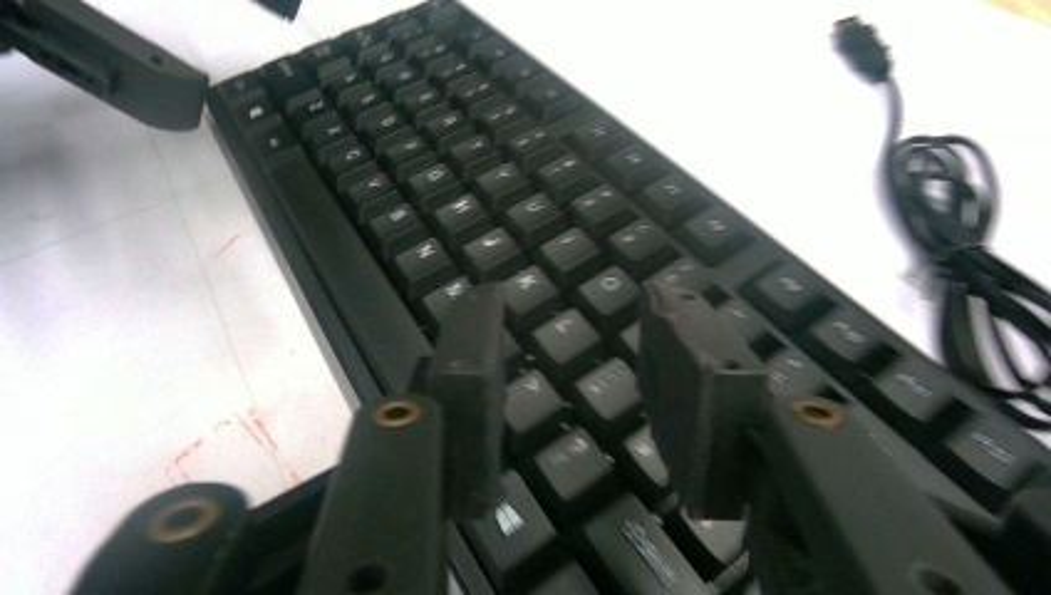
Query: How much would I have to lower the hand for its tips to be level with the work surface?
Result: About 5.1 cm.
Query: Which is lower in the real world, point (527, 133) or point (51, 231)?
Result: Point (51, 231).
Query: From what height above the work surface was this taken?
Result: About 14.6 cm.
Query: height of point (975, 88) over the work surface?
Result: About 0.0 cm.
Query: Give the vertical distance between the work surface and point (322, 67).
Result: About 1.8 cm.
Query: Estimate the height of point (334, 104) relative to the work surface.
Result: About 1.5 cm.
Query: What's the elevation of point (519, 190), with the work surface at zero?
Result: About 2.1 cm.
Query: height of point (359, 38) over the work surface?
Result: About 1.8 cm.
